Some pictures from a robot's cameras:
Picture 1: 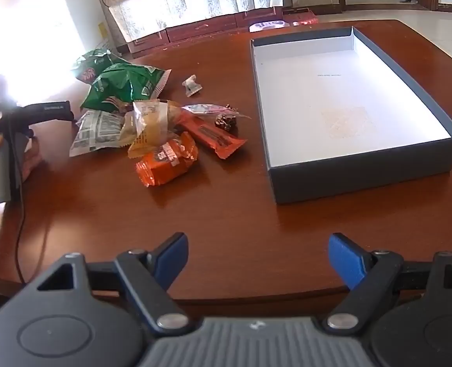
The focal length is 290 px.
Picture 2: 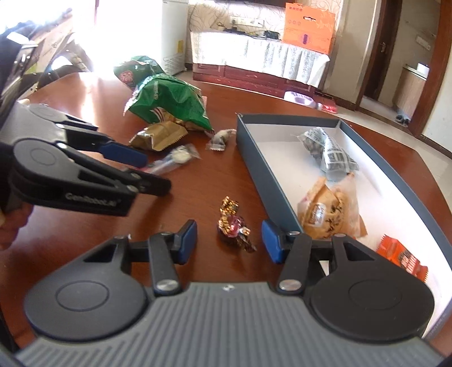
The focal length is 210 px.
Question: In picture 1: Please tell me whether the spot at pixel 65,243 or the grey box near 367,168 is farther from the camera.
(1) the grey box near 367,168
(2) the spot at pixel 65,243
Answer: 2

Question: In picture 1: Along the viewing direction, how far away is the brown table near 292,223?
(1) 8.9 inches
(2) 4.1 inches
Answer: 1

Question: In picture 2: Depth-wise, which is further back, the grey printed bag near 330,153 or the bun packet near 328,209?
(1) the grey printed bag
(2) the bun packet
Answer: 1

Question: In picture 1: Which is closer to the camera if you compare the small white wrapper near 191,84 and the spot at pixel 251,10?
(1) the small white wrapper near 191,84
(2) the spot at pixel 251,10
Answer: 1

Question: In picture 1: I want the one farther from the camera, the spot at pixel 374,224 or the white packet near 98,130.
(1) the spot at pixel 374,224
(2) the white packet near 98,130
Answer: 2

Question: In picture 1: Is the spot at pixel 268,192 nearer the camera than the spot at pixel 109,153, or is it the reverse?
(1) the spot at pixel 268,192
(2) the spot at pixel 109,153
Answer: 1

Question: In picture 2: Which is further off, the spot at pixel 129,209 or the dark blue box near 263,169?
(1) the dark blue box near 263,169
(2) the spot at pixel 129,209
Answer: 1

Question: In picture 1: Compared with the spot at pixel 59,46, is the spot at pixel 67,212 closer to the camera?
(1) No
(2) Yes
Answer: 2

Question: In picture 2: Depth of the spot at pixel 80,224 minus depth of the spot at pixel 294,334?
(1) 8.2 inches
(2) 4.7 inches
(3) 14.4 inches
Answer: 2

